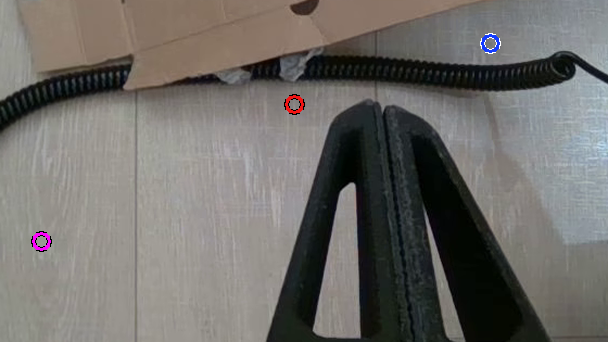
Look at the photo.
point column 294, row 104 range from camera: 59 centimetres
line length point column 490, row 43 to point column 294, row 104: 17 centimetres
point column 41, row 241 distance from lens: 60 centimetres
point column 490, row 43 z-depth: 59 centimetres
